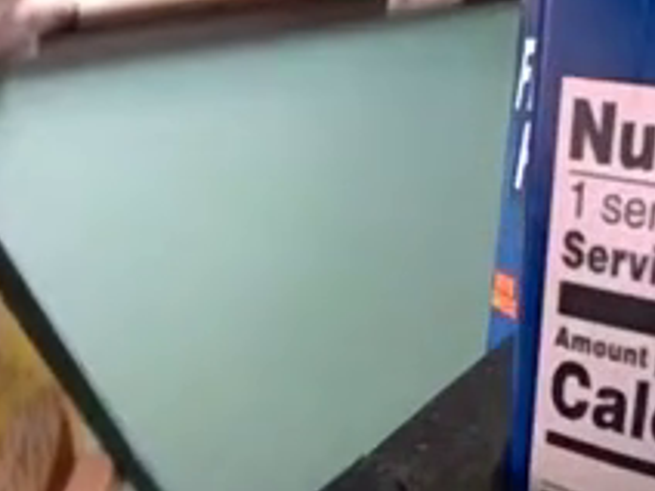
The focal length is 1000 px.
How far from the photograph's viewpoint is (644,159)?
0.223ft

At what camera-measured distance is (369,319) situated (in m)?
0.459

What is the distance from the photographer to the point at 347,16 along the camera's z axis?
670 millimetres

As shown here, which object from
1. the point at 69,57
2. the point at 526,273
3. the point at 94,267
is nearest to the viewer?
the point at 526,273

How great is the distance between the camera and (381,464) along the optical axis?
0.247ft

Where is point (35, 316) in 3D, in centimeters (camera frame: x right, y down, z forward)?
(-8.5, 2.1, 33.7)

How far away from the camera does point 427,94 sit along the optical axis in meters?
0.581

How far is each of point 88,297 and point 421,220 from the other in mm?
165

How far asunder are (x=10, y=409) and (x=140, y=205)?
244 millimetres

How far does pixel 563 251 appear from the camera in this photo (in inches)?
2.86

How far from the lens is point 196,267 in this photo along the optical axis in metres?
0.525

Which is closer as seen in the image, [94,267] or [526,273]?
[526,273]

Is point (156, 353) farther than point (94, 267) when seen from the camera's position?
No

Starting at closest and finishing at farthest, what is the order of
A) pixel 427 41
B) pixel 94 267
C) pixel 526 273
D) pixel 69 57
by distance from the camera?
pixel 526 273 → pixel 94 267 → pixel 427 41 → pixel 69 57

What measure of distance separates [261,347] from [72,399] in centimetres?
12.5

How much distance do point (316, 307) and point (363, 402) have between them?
0.222 feet

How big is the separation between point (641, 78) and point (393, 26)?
0.598 m

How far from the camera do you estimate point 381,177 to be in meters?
0.535

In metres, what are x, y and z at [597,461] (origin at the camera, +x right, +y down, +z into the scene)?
(0.020, 0.016, 0.073)

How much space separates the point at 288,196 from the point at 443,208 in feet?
0.292

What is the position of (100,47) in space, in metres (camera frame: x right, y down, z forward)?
(-0.146, -0.134, 0.725)

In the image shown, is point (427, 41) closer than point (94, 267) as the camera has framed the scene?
No

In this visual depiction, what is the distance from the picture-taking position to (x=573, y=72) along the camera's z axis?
70 mm
